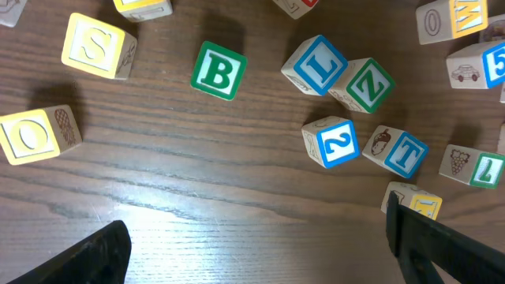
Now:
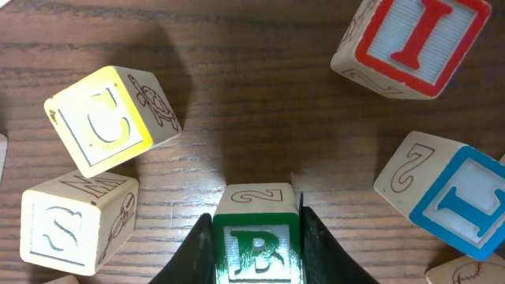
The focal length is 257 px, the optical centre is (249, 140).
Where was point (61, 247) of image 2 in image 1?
[92, 57]
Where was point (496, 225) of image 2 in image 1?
[329, 77]
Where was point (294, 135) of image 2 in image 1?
[242, 30]
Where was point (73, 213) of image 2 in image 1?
[106, 34]
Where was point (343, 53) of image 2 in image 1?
out of view
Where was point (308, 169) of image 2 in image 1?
[247, 53]
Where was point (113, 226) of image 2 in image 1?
[125, 55]
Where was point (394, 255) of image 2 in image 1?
[288, 114]
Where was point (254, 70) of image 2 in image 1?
out of view
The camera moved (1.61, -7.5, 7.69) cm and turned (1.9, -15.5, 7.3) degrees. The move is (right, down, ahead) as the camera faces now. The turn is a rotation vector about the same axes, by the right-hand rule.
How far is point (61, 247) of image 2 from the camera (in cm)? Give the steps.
In image 1: (92, 57)
Lens distortion: small
Without the rotation = (92, 57) rotated by (-1.9, 15.5, -7.3) degrees = (169, 89)
Parallax in y = 89 - 247 = -158 px
Pixels from centre = 89 - 140 = -51 px
Depth = (focal length * move down - pixels from centre * move ahead) / parallax = (257 * (-7.5) - (-51) * 7.69) / (-158) = (-1927.5 - (-392.19)) / (-158) = -1535.31 / (-158) = 9.7 cm
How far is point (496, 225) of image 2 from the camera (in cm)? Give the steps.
In image 1: (329, 77)
Lens distortion: small
Without the rotation = (329, 77) rotated by (-1.9, 15.5, -7.3) degrees = (403, 63)
Parallax in y = 63 - 225 = -162 px
Pixels from centre = 63 - 140 = -77 px
Depth = (focal length * move down - pixels from centre * move ahead) / parallax = (257 * (-7.5) - (-77) * 7.69) / (-162) = (-1927.5 - (-592.13)) / (-162) = -1335.37 / (-162) = 8.2 cm
